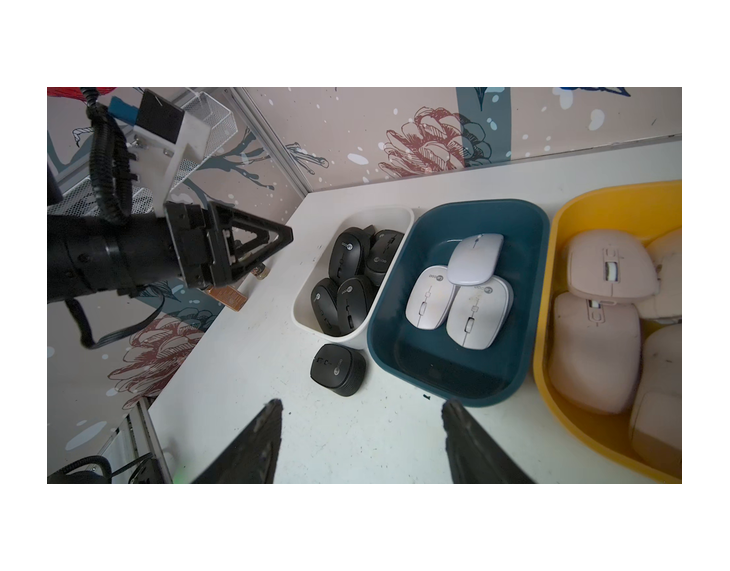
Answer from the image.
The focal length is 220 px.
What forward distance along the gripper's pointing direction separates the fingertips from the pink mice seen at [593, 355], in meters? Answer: 0.086
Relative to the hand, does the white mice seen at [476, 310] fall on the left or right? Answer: right
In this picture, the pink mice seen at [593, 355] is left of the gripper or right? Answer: right
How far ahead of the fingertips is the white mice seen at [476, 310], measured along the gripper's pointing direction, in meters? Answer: 0.162
